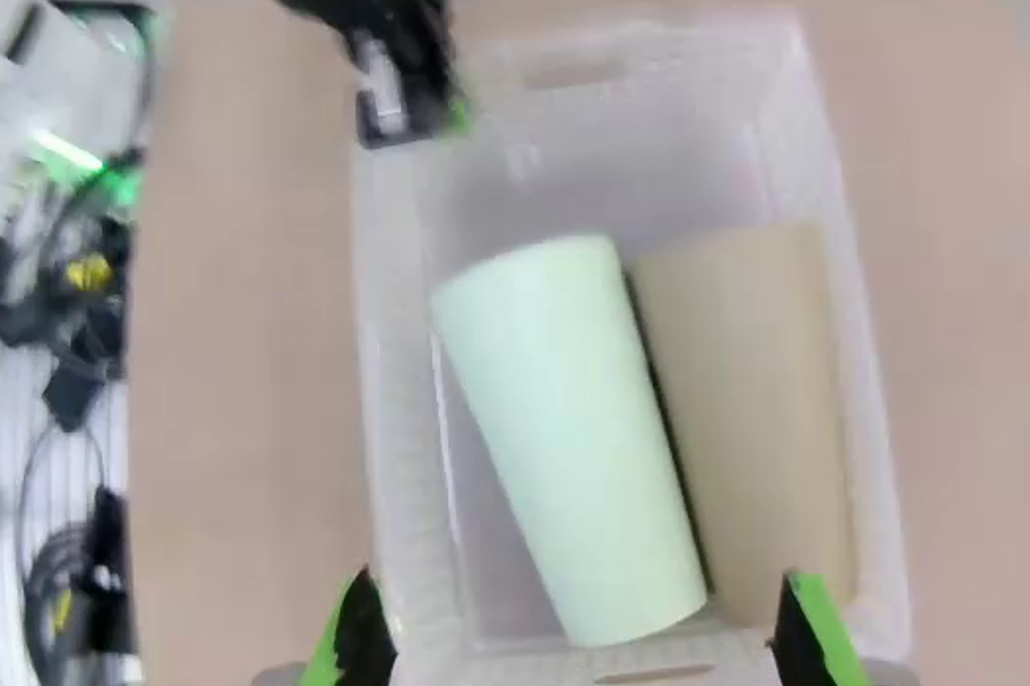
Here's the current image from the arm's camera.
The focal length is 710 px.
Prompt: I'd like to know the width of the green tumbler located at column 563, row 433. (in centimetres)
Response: about 6.7 cm

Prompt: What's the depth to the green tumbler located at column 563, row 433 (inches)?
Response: about 10.3 in

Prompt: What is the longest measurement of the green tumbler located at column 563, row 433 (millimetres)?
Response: about 154 mm

